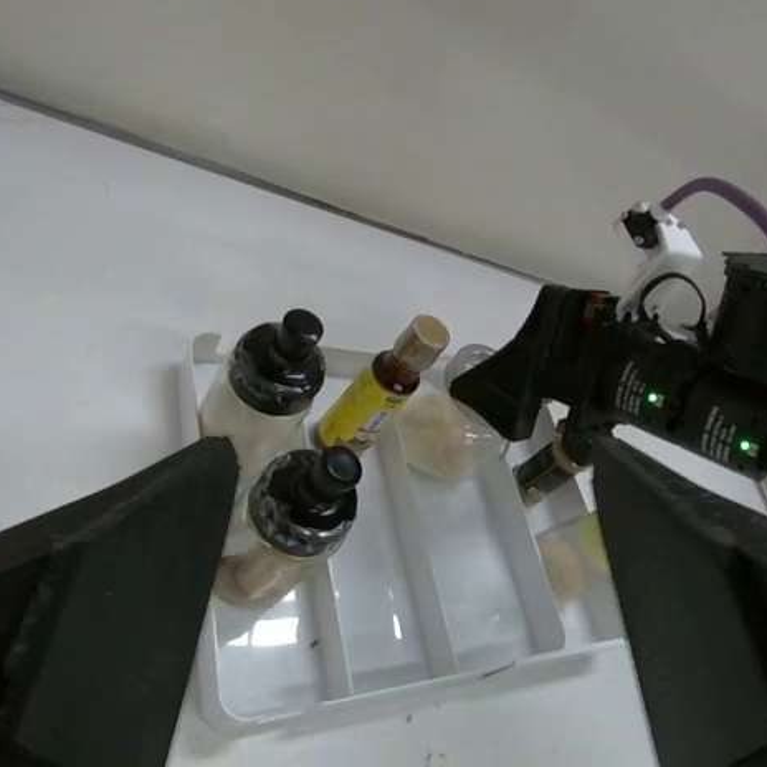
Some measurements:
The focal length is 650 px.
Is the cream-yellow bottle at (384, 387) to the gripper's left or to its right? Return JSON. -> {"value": "left"}
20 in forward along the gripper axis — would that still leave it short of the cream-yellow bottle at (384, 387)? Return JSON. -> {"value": false}
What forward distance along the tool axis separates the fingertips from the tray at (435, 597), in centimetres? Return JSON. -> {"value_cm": 9.1}
